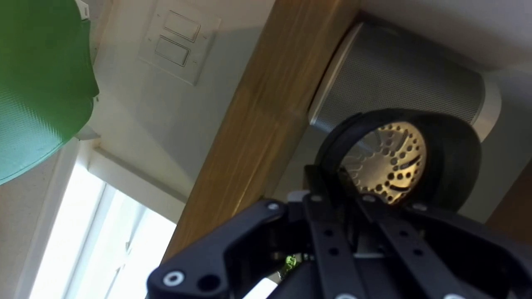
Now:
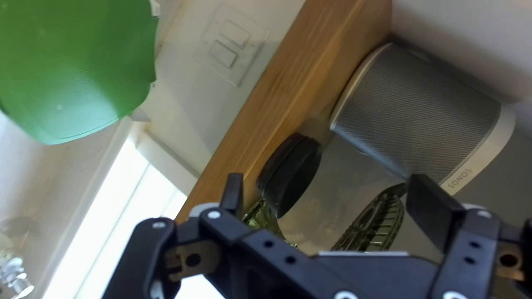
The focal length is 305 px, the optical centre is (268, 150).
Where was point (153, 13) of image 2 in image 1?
[83, 15]
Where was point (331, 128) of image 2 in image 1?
[311, 123]
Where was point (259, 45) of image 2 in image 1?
[211, 35]
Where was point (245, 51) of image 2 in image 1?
[196, 44]
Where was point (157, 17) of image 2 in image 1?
[88, 19]
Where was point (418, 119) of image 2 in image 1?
[405, 104]
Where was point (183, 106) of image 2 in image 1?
[136, 115]
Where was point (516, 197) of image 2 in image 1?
[491, 160]
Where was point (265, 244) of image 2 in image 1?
on the gripper
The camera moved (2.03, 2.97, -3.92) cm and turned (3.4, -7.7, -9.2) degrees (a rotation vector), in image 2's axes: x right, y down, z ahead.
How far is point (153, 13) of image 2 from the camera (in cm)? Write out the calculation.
Same point in image 1: (83, 15)
Lens distortion: small
Corrected for the turn = (83, 15) rotated by (-3.4, 7.7, 9.2) degrees = (159, 22)
Shift in y = 22 - 13 = 9 px, too small to triangulate
Estimated depth ~ 44.4 cm
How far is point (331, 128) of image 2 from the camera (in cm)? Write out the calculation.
Same point in image 1: (311, 123)
Lens distortion: small
Corrected for the turn = (311, 123) rotated by (-3.4, 7.7, 9.2) degrees = (356, 151)
Shift in x = 356 - 331 = 25 px
Pixels from centre = 356 - 268 = 88 px
Depth = (focal length * move right - pixels from centre * move ahead) / shift = (305 * 2.03 - 88 * (-3.92)) / 25 = (619.15 - (-344.96)) / 25 = 964.11 / 25 = 38.6 cm
